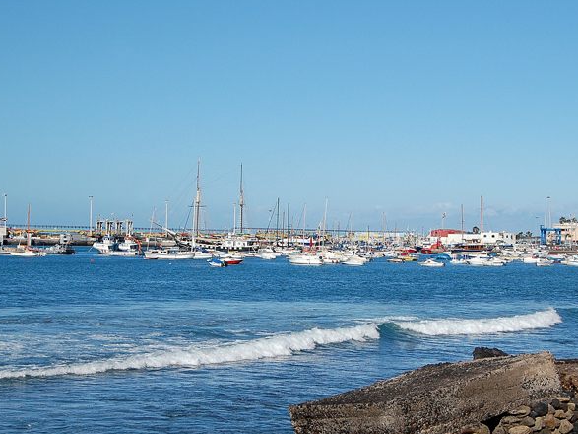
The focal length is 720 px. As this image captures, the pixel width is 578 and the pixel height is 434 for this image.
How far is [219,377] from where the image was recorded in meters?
16.9

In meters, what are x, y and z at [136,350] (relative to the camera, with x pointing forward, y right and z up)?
(21.04, -4.49, -3.93)

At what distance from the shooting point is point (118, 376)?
1686 cm

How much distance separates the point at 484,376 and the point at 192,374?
10.2m

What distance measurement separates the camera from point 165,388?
50.6ft

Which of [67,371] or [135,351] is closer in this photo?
[67,371]

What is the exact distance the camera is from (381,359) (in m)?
20.2

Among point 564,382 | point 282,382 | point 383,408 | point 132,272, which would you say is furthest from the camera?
point 132,272

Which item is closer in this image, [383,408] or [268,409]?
[383,408]

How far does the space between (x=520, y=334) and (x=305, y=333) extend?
27.2 ft

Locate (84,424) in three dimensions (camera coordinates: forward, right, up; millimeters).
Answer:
(12204, -3510, -3555)

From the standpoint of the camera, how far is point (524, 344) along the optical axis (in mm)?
23635

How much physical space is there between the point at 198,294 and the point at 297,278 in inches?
1000

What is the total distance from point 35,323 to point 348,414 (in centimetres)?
2311

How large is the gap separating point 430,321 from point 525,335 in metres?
4.61

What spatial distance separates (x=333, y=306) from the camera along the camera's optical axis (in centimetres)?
3986

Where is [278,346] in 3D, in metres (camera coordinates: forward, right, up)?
(21.76, -0.33, -3.92)

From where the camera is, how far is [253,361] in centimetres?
1949

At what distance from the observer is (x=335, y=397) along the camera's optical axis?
8.61 metres

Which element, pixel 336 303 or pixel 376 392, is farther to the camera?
pixel 336 303

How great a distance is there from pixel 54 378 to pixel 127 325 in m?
11.5

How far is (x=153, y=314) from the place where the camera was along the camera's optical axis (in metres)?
32.9

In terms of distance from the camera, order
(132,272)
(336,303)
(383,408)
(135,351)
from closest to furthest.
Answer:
(383,408), (135,351), (336,303), (132,272)
